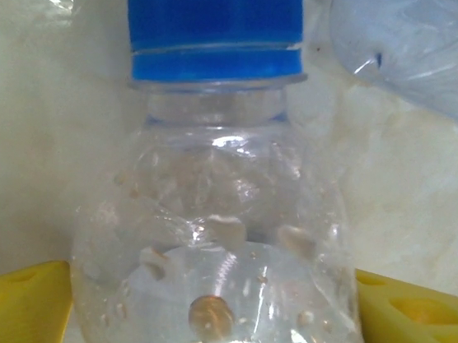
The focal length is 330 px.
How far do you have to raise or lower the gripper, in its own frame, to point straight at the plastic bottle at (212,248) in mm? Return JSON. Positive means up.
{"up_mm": 25}
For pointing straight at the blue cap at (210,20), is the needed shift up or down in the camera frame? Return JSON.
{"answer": "up"}
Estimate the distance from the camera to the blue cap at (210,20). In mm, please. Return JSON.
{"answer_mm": 61}
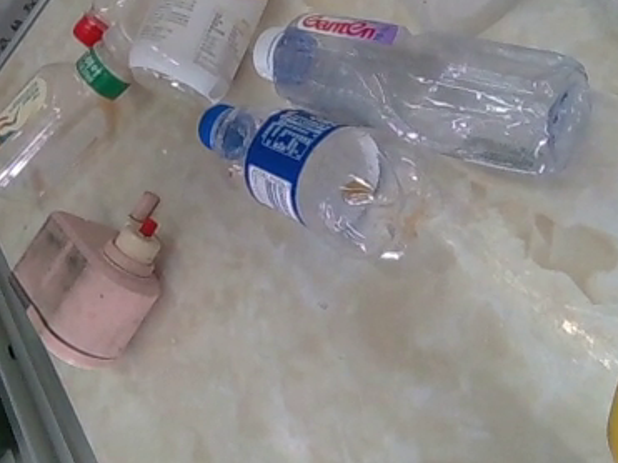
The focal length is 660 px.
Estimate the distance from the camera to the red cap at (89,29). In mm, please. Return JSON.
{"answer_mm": 495}
